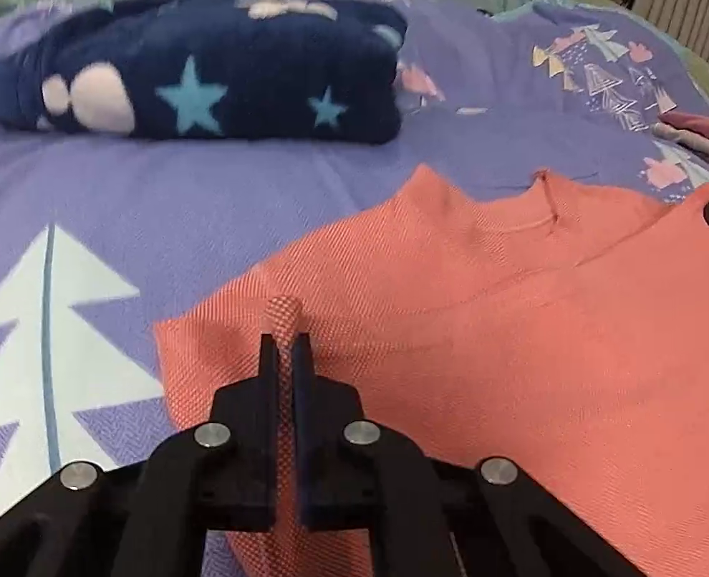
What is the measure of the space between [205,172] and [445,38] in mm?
554

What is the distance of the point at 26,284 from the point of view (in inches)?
6.43

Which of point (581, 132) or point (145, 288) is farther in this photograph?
point (581, 132)

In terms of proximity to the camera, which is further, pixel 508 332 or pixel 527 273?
pixel 527 273

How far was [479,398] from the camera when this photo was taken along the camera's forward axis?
0.16 meters

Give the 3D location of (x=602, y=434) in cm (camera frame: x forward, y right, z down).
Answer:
(15.9, 10.6, 6.4)

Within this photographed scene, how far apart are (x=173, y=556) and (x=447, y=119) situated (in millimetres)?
370

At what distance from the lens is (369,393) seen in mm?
157

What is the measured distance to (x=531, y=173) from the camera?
0.30 meters

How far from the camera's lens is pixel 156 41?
10.07 inches

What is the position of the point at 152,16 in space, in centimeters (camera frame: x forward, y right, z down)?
(27.4, -15.6, -21.5)

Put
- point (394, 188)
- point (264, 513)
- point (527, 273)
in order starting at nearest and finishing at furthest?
point (264, 513) < point (527, 273) < point (394, 188)

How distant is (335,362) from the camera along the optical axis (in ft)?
0.53

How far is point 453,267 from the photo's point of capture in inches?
8.19

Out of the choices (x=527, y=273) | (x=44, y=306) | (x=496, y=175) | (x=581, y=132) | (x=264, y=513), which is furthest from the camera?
(x=581, y=132)

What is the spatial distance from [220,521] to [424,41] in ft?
2.16

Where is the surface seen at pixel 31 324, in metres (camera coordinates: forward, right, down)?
(0.152, -0.136, 0.020)

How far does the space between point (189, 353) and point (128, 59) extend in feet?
0.78

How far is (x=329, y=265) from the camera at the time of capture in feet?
0.63

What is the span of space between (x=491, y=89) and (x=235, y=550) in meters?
0.66

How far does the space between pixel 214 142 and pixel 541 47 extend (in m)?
0.69

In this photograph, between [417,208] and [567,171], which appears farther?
[567,171]

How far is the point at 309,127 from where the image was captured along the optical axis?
0.901 ft
